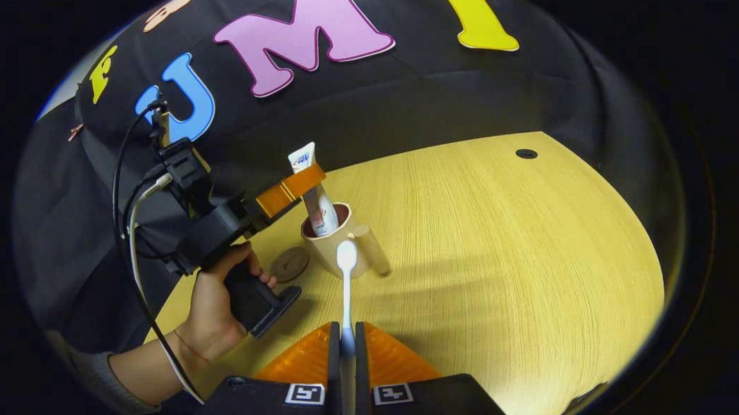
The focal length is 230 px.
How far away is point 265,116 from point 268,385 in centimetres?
60.5

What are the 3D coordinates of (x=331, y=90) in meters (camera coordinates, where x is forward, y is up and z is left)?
(0.450, 0.309, 0.079)

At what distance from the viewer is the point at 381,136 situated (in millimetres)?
549

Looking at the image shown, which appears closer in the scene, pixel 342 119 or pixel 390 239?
pixel 390 239

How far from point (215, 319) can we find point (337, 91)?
0.525 meters

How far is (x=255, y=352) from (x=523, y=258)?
0.401 metres

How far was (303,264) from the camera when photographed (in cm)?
37.2

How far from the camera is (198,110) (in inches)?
17.32

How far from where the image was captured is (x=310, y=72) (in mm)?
411

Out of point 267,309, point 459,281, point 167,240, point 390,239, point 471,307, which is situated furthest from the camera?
point 167,240

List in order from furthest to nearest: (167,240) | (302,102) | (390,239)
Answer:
(167,240) > (302,102) > (390,239)

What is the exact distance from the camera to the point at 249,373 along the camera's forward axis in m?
0.201

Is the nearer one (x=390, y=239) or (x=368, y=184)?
(x=390, y=239)

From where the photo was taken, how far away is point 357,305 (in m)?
0.268

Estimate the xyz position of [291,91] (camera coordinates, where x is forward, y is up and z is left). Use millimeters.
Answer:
(446, 317, 172)

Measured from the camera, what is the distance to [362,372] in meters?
0.075

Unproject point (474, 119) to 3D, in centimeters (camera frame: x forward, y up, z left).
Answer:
(48.4, 25.2, -26.8)

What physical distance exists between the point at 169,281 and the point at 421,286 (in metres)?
1.058

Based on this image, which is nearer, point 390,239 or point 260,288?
point 260,288

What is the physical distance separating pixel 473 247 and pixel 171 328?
0.763 meters

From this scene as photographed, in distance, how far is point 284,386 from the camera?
54 mm

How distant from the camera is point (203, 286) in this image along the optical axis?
144mm

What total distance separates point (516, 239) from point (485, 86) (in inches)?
16.02
